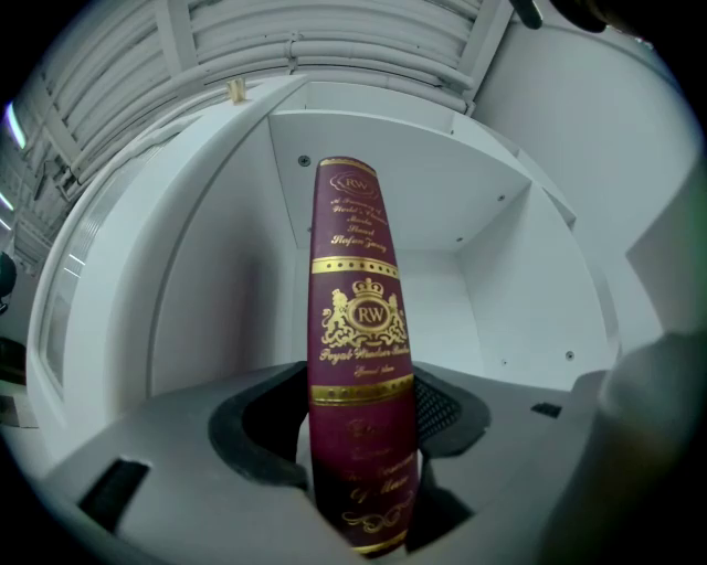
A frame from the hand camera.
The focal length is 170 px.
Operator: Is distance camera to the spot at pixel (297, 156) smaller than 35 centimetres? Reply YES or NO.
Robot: YES
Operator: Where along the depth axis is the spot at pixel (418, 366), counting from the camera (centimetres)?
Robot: 7.5 centimetres
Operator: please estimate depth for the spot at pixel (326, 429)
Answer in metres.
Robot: 0.052 metres
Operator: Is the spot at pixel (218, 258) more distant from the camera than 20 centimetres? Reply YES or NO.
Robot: NO
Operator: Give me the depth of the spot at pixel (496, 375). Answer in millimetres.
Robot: 247 millimetres
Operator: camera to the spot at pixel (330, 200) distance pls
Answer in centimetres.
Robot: 8.4 centimetres
